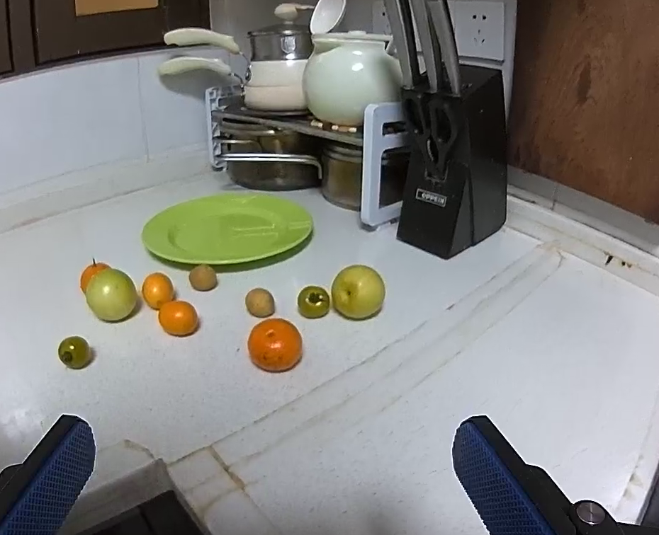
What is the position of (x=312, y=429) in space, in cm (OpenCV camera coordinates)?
(-1.0, 11.3, 28.9)

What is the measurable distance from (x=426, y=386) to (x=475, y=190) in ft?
0.891

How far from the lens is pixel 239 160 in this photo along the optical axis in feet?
2.146

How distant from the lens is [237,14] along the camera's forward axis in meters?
0.735

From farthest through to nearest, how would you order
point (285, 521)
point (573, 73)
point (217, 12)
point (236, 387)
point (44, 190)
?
1. point (217, 12)
2. point (44, 190)
3. point (573, 73)
4. point (236, 387)
5. point (285, 521)

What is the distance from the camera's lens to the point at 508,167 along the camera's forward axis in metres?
0.613

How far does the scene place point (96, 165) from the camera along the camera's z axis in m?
0.677

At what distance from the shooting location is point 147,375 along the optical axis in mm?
325

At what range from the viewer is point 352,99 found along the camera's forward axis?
0.536m

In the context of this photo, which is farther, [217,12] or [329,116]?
[217,12]

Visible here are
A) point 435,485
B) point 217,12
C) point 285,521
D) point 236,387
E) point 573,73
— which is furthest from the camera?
point 217,12

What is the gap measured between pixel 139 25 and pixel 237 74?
21.8 centimetres

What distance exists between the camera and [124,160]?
71.2 centimetres

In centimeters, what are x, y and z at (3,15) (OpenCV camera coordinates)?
(-53.3, -44.8, 49.6)

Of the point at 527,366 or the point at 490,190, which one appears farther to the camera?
the point at 490,190

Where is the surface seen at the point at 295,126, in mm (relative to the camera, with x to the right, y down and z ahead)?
(-45, -204, 608)

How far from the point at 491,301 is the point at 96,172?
25.85 inches

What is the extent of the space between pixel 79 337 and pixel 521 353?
413mm

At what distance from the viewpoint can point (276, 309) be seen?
419 mm

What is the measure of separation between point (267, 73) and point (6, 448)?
0.634 meters

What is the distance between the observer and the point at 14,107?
53.4 centimetres

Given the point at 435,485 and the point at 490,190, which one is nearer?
the point at 435,485

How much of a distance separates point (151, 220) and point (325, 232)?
238 mm
